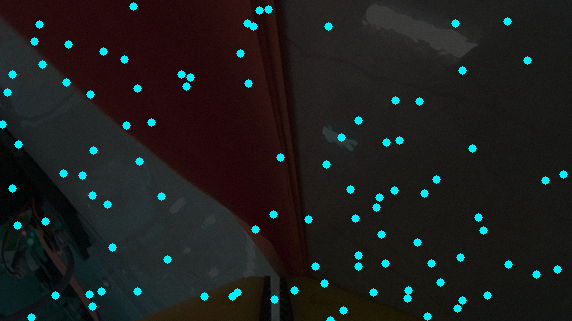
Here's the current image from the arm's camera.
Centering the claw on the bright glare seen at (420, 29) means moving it 1.4 centimeters to the right and 6.3 centimeters up.
